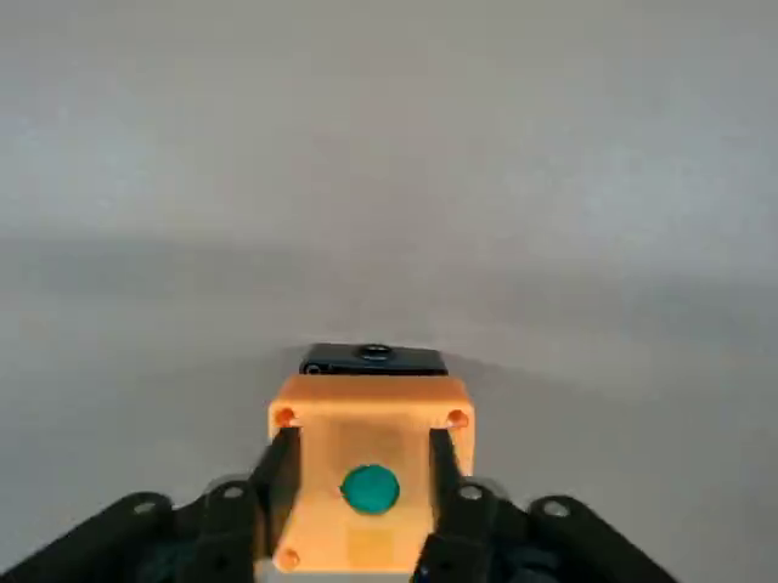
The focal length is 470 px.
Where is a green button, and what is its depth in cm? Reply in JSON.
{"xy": [371, 486], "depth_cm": 17.5}
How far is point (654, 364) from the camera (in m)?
0.253
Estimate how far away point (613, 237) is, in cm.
24.4
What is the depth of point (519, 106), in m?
0.234
